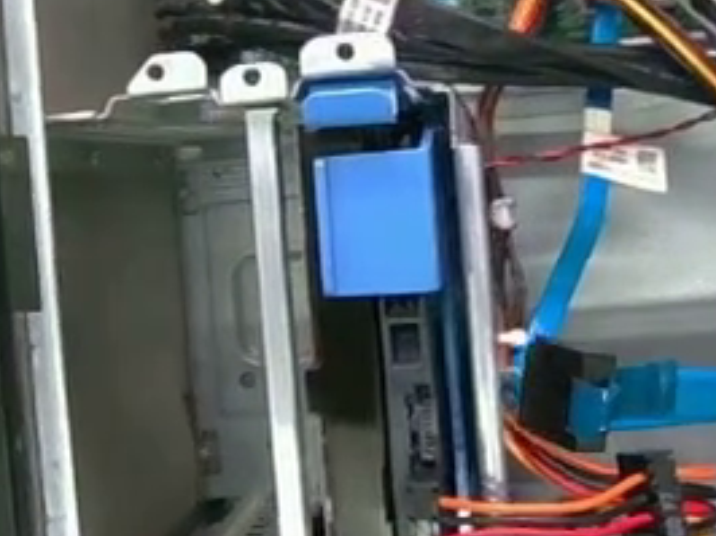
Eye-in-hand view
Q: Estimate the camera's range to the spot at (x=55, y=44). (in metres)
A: About 0.240m.
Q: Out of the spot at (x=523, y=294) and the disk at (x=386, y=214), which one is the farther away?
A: The spot at (x=523, y=294).
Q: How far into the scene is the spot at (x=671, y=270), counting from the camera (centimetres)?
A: About 34.5cm.
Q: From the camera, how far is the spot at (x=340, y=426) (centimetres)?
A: About 20.6cm.
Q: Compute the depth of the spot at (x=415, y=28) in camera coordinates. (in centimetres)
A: About 26.4cm.
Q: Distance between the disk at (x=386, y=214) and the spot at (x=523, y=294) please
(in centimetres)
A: About 14.8cm.
